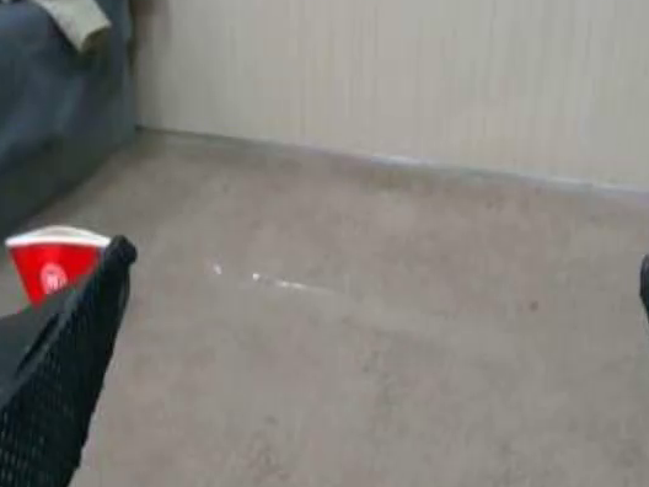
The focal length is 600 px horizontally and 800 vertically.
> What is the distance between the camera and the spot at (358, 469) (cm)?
~67.5 cm.
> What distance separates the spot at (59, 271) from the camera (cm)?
~85.3 cm.
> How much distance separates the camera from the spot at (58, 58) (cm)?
~109.6 cm.
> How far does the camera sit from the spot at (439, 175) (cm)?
~127.1 cm.
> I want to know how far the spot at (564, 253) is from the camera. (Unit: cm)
~103.4 cm.
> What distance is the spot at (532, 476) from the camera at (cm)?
~66.1 cm.
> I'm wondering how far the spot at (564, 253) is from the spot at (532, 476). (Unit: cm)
~45.5 cm.
